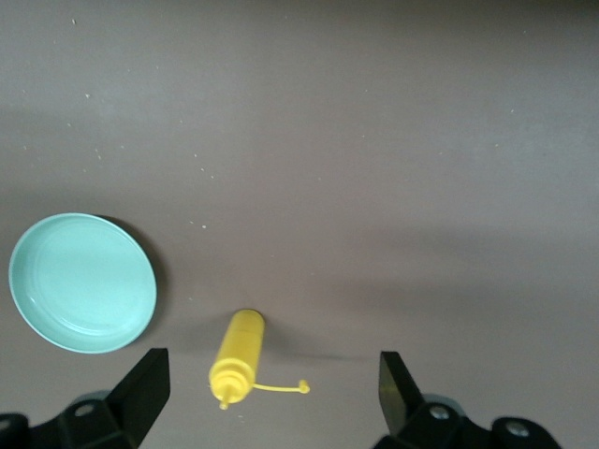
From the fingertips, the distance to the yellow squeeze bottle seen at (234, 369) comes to 0.240 m.
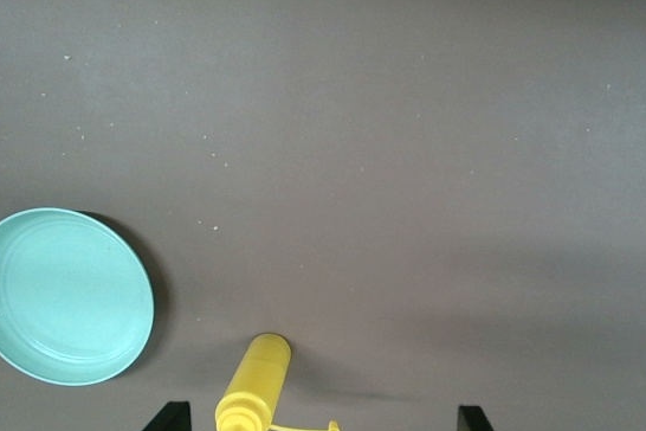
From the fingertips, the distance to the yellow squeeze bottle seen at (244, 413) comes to 0.244 m.
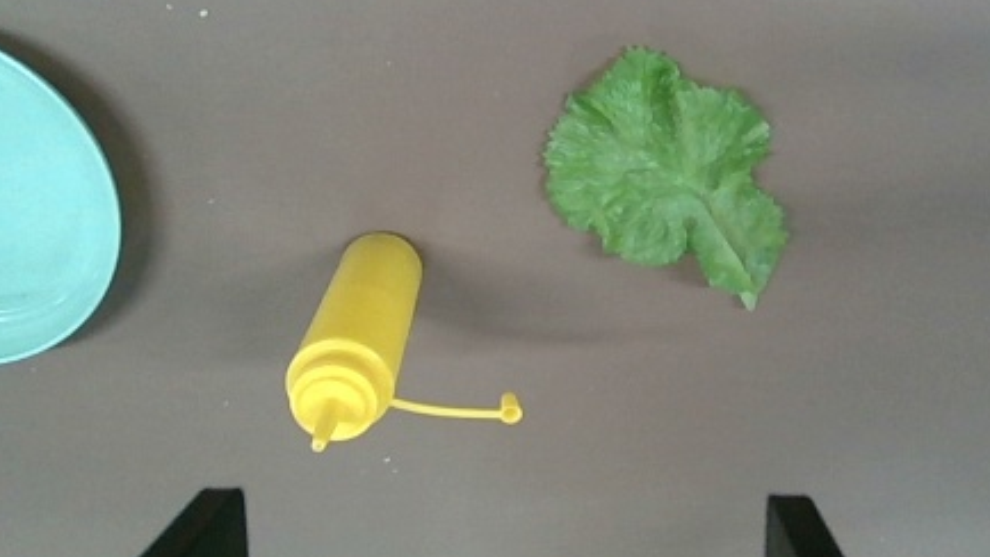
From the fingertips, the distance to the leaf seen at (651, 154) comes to 0.343 m.
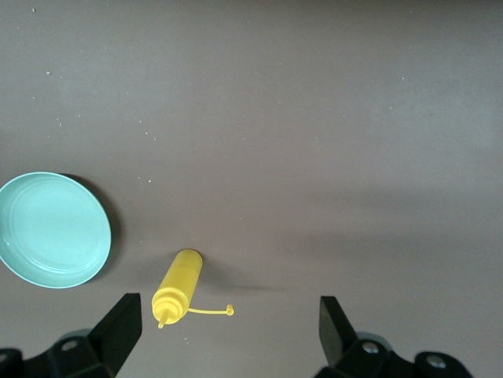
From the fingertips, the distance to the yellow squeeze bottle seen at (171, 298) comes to 0.251 m.
